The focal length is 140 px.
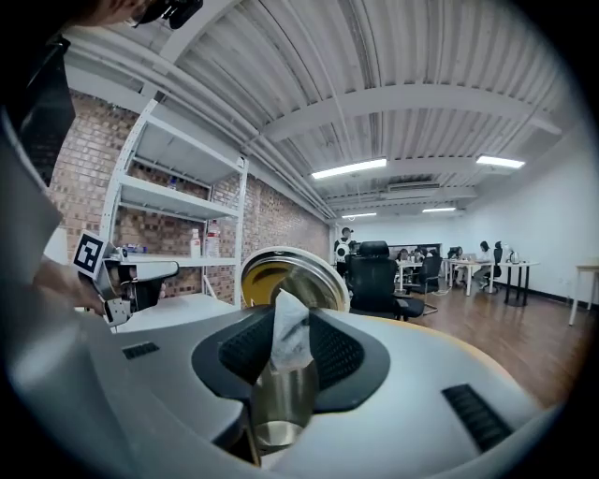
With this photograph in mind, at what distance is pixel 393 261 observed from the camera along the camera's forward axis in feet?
4.363

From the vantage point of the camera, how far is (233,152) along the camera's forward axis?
68.78 inches

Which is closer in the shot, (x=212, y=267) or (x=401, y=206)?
(x=212, y=267)

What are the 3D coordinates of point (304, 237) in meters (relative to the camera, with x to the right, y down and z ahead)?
(0.213, -0.043, 3.779)

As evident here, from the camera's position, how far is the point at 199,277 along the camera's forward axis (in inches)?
53.73

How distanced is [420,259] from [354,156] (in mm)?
3100

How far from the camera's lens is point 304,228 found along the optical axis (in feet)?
12.462

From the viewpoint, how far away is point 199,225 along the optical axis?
4.674ft

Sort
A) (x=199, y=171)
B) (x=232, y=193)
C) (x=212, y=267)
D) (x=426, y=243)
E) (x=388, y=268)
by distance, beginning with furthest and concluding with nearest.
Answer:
(x=426, y=243)
(x=232, y=193)
(x=212, y=267)
(x=388, y=268)
(x=199, y=171)

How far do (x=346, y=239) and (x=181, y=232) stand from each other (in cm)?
286.8

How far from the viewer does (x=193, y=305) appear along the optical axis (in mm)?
975

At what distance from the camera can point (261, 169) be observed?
2.292 meters

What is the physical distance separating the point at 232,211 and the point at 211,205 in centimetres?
20.4

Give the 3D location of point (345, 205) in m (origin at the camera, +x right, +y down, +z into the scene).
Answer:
(1.581, -1.077, 4.344)

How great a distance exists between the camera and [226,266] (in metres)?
1.734

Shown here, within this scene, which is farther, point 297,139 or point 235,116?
point 297,139

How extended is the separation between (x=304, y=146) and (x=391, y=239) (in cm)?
383.0

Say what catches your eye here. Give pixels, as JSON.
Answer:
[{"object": "crumpled white tea bag", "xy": [291, 328]}]
